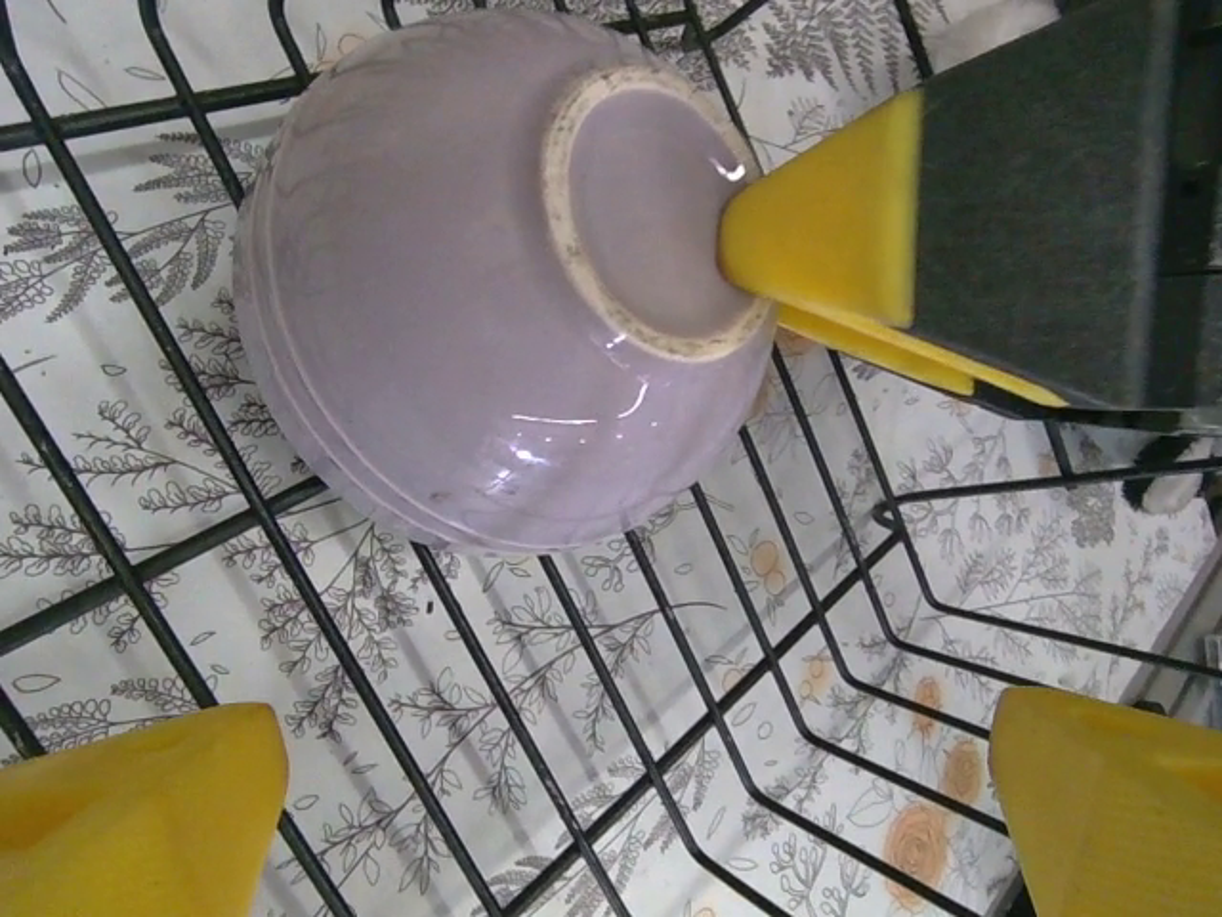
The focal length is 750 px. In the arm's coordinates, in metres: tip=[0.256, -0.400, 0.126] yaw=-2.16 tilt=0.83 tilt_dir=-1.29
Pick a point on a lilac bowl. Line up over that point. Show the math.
Lilac bowl: at (503, 344)
Where the gripper would land: (377, 656)
Error right in the picture ≈ -0.009 m (measured in the arm's xy plane; from this camera angle, the point appears right of the landing spot)
Error up in the picture ≈ 0.054 m
Picture right, in the arm's axes = (cos(yaw), sin(yaw)) = (cos(-2.16), sin(-2.16)) = (-0.556, -0.831)
Picture up, in the arm's axes = (-sin(yaw), cos(yaw)) = (0.831, -0.556)
Move = error right × picture right + error up × picture up = -0.009 × (-0.556, -0.831) + 0.054 × (0.831, -0.556) = (0.050, -0.023) m
Goal = tip + move = (0.256, -0.400) + (0.050, -0.023) = (0.306, -0.423) m
Length of the move = √(0.050² + (-0.023)²) = 0.055 m
Lined up before moving (within 0.02 m)? 0.055 ≥ 0.02, so no
